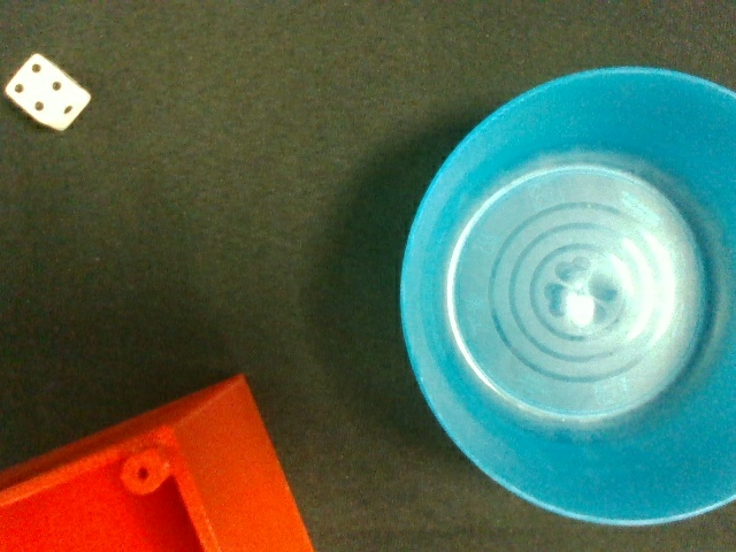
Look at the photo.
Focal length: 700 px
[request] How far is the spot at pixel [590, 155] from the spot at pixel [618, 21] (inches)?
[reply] approx. 1.8 inches
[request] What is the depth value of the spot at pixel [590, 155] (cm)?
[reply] approx. 22.8 centimetres
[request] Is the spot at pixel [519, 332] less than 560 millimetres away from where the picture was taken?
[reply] yes
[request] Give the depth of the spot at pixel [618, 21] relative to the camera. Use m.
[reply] approx. 0.231 metres
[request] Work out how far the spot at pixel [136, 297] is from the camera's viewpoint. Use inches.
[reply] approx. 9.1 inches
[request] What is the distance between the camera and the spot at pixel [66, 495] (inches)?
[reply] approx. 9.1 inches
